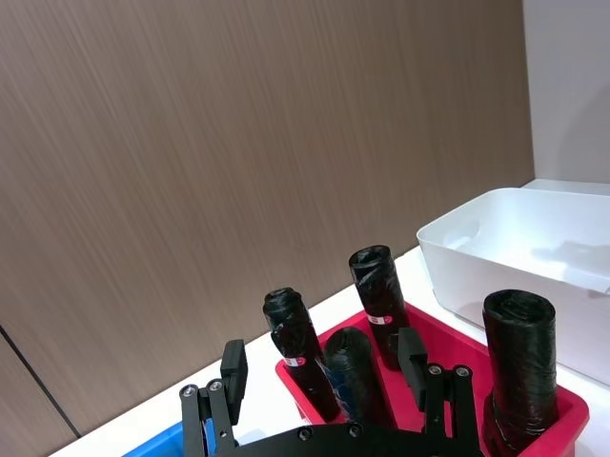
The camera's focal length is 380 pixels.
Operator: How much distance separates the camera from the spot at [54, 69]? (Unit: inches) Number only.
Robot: 16.8
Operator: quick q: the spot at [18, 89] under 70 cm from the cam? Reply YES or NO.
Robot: YES.
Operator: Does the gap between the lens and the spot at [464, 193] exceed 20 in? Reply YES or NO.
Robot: YES.
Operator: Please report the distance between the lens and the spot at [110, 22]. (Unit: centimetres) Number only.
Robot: 44.2
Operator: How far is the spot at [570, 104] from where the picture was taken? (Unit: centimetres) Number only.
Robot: 74.5
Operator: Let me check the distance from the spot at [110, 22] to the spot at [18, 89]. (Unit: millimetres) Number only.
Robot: 129
